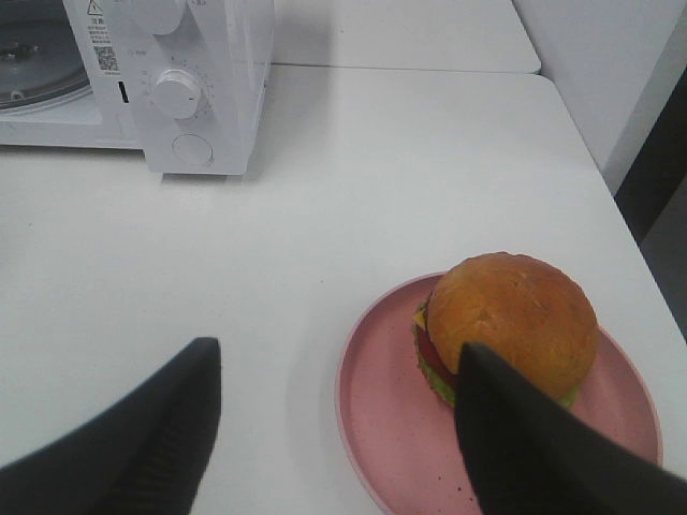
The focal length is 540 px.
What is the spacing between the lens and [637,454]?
1.051ft

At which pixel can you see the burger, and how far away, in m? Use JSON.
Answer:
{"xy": [510, 323], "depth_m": 0.290}

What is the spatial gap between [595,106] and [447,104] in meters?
0.154

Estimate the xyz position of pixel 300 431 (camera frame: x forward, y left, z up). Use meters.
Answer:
(0.345, 0.028, -0.124)

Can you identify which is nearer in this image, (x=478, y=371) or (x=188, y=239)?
(x=478, y=371)

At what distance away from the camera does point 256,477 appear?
0.326 meters

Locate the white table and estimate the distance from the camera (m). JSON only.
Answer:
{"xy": [354, 205], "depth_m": 0.497}

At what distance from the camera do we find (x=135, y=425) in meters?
0.079

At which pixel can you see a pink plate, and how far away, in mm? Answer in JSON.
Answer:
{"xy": [381, 424], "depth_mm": 339}

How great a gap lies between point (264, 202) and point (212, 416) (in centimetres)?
40.2

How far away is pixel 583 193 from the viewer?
51.4cm

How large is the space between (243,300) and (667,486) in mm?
370

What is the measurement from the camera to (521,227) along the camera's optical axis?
0.480 metres

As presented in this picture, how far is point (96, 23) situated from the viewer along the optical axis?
15.73 inches

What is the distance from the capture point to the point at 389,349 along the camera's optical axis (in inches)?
14.80

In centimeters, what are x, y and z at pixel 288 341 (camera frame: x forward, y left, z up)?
(39.3, 4.1, -7.5)

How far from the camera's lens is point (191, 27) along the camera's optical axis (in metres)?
0.404

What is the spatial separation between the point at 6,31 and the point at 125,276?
0.347 m

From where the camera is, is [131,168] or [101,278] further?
[131,168]

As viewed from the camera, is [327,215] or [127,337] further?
[327,215]
